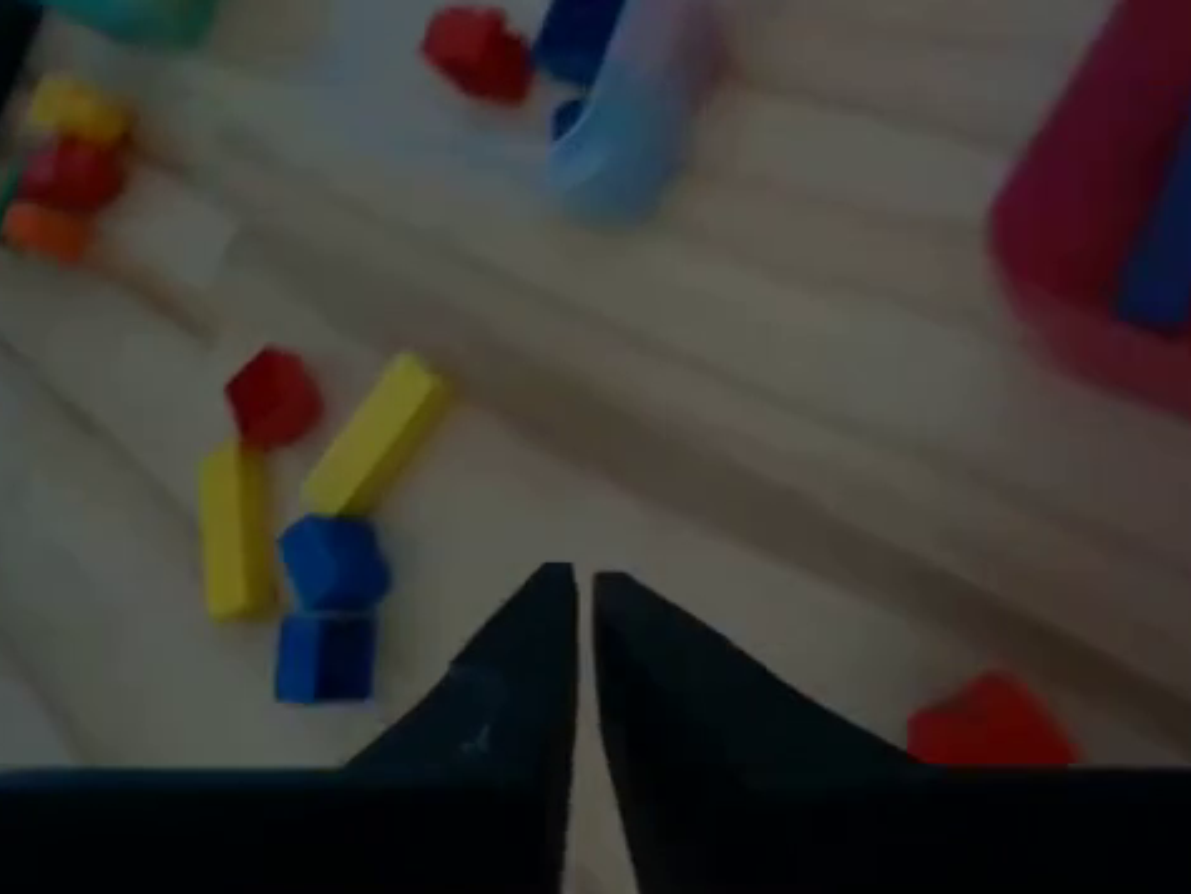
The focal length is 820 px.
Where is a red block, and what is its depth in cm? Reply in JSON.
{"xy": [272, 393], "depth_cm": 33.9}
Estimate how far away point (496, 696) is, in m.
0.068
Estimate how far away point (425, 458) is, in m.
0.321
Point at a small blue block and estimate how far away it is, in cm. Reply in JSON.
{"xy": [330, 641], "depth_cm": 29.6}
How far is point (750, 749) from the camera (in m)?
0.060
